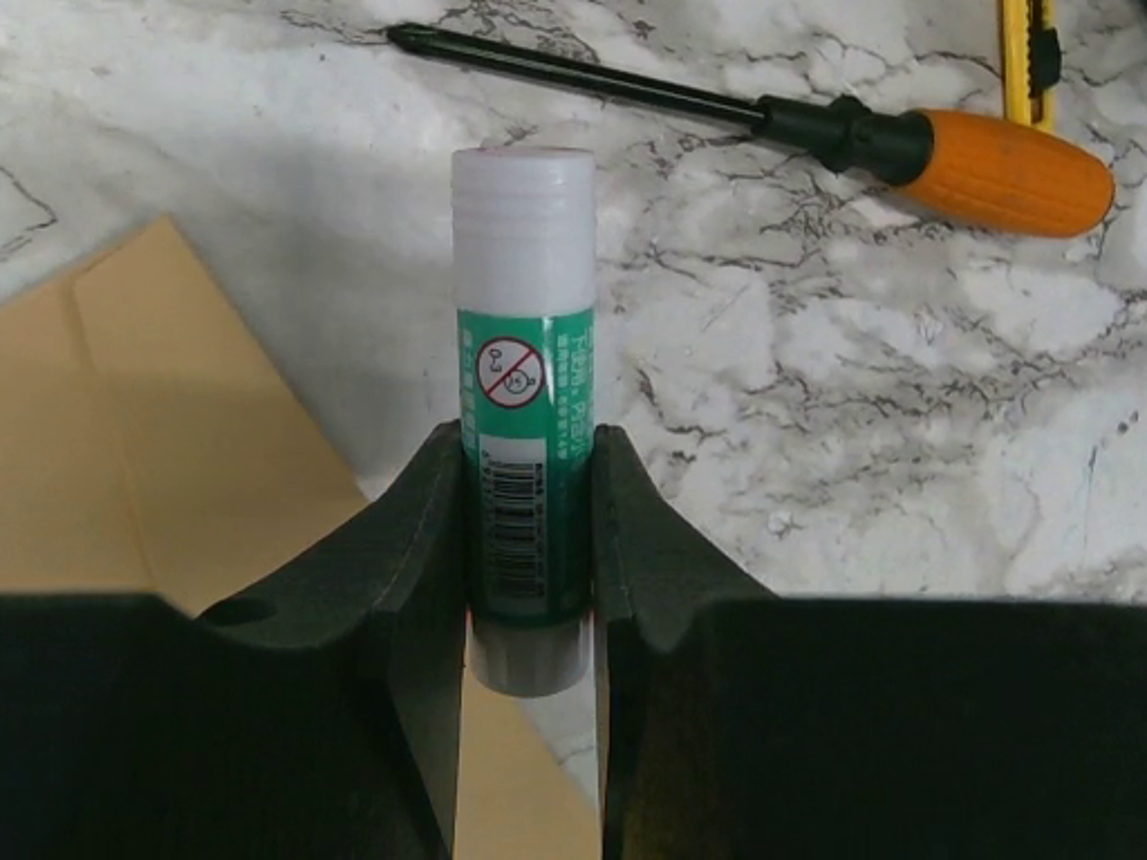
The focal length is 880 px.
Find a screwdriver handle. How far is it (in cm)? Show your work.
Position in the image: (1002, 175)
Opposite edges: (997, 226), (1023, 126)
Size in pixels = sqrt((1023 - 997)^2 + (226 - 126)^2) = 103 px
Real size: about 2.5 cm
Depth = focal length * real size / size in pixels = 880 * 2.5 / 103 = 21.4 cm
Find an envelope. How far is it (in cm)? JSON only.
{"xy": [101, 435], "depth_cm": 14.8}
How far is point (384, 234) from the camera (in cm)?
16.7
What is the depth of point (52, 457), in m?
0.14
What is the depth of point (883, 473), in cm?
24.3
